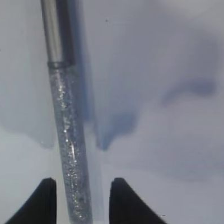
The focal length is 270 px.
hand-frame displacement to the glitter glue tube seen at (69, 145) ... Left 7mm, up 12mm, forward 28mm.
